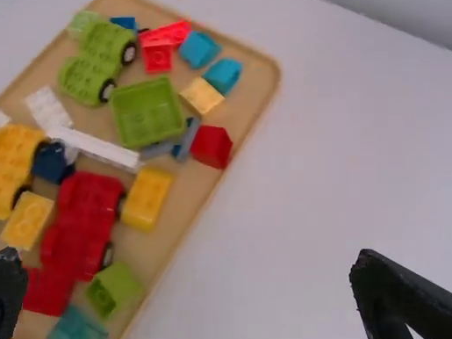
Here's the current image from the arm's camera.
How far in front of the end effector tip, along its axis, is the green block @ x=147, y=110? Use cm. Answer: Something like 26.6 centimeters.
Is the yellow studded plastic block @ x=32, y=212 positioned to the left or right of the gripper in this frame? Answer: The yellow studded plastic block @ x=32, y=212? left.
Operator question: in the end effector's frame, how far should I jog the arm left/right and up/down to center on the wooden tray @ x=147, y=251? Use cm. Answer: Go 3.6 centimeters left and 16.0 centimeters down.
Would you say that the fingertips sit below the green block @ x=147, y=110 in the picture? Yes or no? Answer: Yes.
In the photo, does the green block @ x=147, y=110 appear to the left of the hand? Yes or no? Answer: Yes.
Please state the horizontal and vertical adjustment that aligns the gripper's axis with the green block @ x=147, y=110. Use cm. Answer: It's 4.0 centimeters left and 5.2 centimeters down.
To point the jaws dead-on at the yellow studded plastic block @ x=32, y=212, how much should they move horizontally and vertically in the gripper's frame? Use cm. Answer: It's 14.3 centimeters left and 12.4 centimeters down.
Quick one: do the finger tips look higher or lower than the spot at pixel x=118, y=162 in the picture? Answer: The finger tips are lower in the picture.
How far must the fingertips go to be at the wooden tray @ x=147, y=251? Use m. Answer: 0.240 meters, roughly.
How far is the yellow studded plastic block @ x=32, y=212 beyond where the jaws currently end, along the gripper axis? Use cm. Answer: Roughly 18.9 centimeters ahead of the tips.
